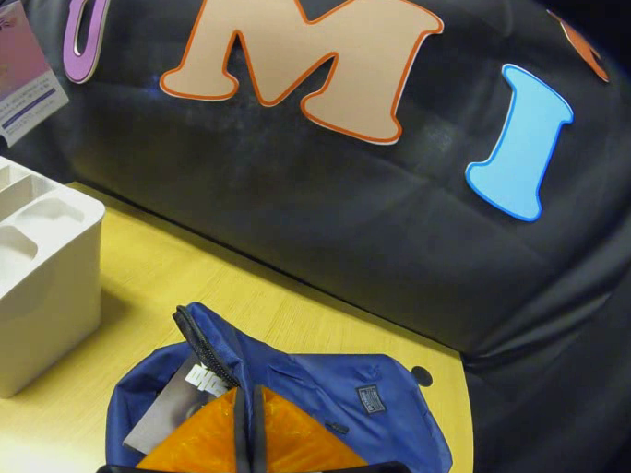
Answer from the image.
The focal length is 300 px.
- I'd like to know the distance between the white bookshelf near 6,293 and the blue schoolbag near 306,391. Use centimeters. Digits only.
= 35.0
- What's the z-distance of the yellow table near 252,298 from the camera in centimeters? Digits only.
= 50.7
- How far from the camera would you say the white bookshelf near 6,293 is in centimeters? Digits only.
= 13.5
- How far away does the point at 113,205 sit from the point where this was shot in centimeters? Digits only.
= 56.2
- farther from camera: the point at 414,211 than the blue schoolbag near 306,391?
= Yes.
